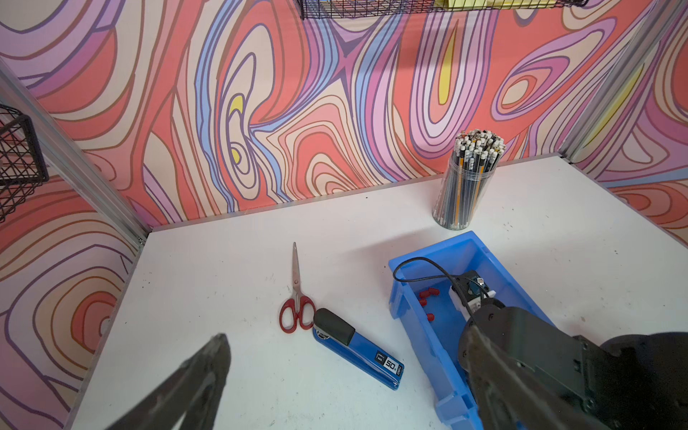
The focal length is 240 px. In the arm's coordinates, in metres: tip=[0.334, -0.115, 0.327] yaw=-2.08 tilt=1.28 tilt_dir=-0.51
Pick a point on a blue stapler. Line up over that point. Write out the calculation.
Blue stapler: pixel (361, 354)
Spot straight below the gripper: below the picture
Gap right in the picture ≈ 0.023 m
Gap up in the picture ≈ 0.083 m
Picture right, in the arm's axes = (cos(yaw), sin(yaw)) = (cos(-2.08), sin(-2.08)) = (-0.487, -0.873)
Picture up, in the arm's axes = (-sin(yaw), cos(yaw)) = (0.873, -0.487)
Move = gap right × picture right + gap up × picture up = 0.023 × (-0.487, -0.873) + 0.083 × (0.873, -0.487) = (0.061, -0.060) m
Goal = tip + move = (0.334, -0.115) + (0.061, -0.060) = (0.395, -0.175) m
Length of the move = √(0.061² + (-0.060)²) = 0.086 m
Lined up already (within 0.02 m)? 0.086 ≥ 0.02, so no
